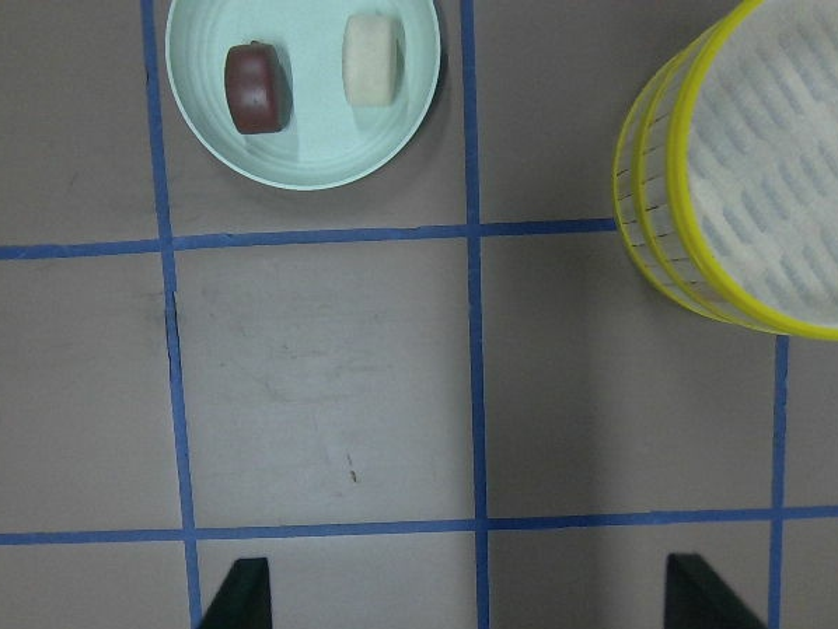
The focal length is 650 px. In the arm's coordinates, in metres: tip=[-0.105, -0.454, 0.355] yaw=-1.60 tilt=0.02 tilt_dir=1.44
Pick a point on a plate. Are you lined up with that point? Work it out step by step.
Plate: at (303, 163)
Spot straight below the gripper: (439, 364)
Gap right in the image ≈ -0.104 m
Gap up in the image ≈ 0.157 m
Image right, in the arm's axes = (cos(yaw), sin(yaw)) = (cos(-1.60), sin(-1.60)) = (-0.029, -1.000)
Image up, in the arm's axes = (-sin(yaw), cos(yaw)) = (1.000, -0.029)
Move = gap right × image right + gap up × image up = -0.104 × (-0.029, -1.000) + 0.157 × (1.000, -0.029) = (0.160, 0.099) m
Target = tip + move = (-0.105, -0.454) + (0.160, 0.099) = (0.055, -0.355) m
Length of the move = √(0.160² + 0.099²) = 0.188 m
Lined up (within 0.02 m)? 0.188 ≥ 0.02, so no
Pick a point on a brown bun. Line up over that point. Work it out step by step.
Brown bun: at (255, 86)
Spot straight below the gripper: (439, 364)
Gap right in the image ≈ -0.129 m
Gap up in the image ≈ 0.205 m
Image right, in the arm's axes = (cos(yaw), sin(yaw)) = (cos(-1.60), sin(-1.60)) = (-0.029, -1.000)
Image up, in the arm's axes = (-sin(yaw), cos(yaw)) = (1.000, -0.029)
Move = gap right × image right + gap up × image up = -0.129 × (-0.029, -1.000) + 0.205 × (1.000, -0.029) = (0.209, 0.123) m
Target = tip + move = (-0.105, -0.454) + (0.209, 0.123) = (0.104, -0.331) m
Length of the move = √(0.209² + 0.123²) = 0.243 m
Already lined up (within 0.02 m)? 0.243 ≥ 0.02, so no
